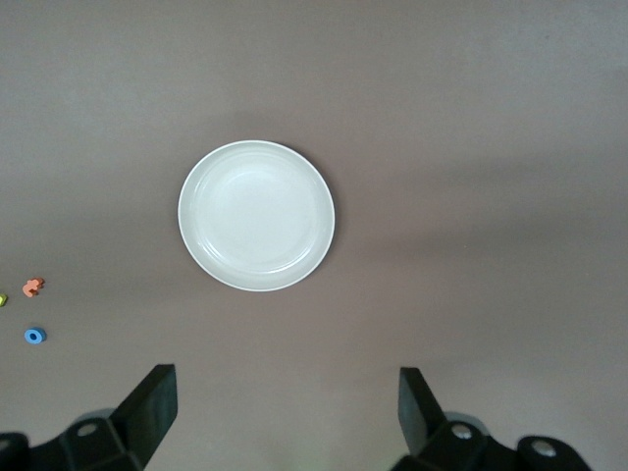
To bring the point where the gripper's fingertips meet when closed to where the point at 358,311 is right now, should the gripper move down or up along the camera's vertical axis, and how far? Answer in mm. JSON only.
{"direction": "down", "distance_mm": 47}

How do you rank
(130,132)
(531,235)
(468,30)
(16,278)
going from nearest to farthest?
(468,30)
(130,132)
(531,235)
(16,278)

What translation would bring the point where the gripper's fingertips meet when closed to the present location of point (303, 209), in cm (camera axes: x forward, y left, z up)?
(33.0, 0.6, 9.6)

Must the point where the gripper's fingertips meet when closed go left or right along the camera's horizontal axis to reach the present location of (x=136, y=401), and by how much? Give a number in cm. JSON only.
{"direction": "left", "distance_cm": 4.7}

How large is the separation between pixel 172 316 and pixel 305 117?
0.341 m

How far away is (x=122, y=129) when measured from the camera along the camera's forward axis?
1.555 ft

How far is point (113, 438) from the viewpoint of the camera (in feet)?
0.342

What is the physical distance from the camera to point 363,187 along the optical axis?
0.492 meters

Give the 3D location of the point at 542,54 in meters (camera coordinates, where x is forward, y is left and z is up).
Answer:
(0.441, -0.265, 0.214)

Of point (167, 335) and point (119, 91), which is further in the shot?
point (167, 335)

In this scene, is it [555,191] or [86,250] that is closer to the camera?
[555,191]

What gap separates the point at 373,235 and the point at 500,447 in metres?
0.410

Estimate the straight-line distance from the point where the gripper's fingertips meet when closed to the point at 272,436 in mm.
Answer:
531

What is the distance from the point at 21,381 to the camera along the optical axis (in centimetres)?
59.4

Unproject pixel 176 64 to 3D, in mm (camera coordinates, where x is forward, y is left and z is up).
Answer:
(451, 168, 207)

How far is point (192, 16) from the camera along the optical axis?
1.427ft

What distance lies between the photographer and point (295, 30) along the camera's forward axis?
1.436ft

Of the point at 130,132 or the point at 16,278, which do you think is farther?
the point at 16,278

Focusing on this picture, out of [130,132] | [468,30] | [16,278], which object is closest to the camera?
[468,30]

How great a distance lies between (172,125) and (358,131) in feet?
0.763

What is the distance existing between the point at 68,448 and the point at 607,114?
1.942 feet

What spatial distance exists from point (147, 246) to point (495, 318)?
0.502 metres

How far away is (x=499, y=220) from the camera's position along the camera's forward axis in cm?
50.2

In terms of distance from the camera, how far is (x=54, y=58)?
0.451 metres

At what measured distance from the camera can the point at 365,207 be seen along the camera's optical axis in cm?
50.0

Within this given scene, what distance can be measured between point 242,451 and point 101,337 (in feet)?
0.973

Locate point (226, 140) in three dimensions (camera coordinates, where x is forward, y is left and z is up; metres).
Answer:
(0.477, 0.113, 0.121)
